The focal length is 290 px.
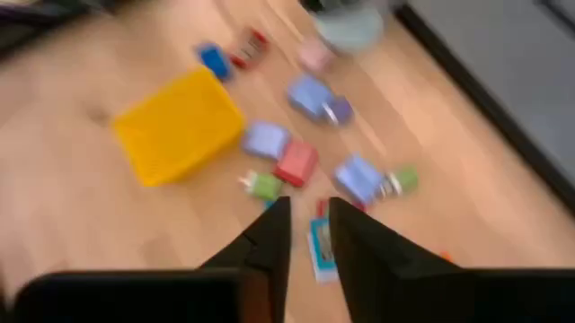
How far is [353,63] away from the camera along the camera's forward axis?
43.9 cm

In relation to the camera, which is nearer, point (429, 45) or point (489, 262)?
point (489, 262)

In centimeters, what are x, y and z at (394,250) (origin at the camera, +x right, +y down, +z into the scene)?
(2.4, 2.0, 6.5)

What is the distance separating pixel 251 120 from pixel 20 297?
40.1 centimetres

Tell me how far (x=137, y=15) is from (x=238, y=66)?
0.201 metres

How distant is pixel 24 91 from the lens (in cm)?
46.2

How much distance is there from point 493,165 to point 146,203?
0.484 metres

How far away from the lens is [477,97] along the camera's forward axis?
40.7cm

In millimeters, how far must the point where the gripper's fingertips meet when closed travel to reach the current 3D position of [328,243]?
279

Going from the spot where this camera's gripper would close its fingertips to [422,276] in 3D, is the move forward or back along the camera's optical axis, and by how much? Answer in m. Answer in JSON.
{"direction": "back", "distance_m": 0.061}

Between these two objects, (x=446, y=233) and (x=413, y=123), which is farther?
(x=413, y=123)

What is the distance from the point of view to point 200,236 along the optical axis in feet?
1.303

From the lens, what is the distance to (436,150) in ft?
1.323

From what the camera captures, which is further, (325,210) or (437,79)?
(437,79)

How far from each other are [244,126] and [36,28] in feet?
1.321

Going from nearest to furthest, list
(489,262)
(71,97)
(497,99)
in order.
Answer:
(489,262), (497,99), (71,97)

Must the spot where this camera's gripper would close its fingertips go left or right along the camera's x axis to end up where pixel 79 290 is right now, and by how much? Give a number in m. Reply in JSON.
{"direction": "left", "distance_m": 0.036}

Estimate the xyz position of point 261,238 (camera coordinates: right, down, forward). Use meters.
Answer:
(-0.006, 0.019, 0.072)

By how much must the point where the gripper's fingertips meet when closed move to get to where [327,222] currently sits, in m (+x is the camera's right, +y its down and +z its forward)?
(0.042, 0.062, 0.266)

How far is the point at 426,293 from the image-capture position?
0.046m

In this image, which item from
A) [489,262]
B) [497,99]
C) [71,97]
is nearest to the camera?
[489,262]

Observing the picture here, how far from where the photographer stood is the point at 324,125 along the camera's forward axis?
421 mm

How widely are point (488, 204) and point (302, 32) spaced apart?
1.188ft

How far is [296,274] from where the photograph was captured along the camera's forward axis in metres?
0.379

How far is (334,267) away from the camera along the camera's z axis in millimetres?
375

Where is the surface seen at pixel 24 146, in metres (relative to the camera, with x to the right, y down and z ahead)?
(-0.402, -0.021, 0.442)

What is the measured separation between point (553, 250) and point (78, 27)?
0.775 m
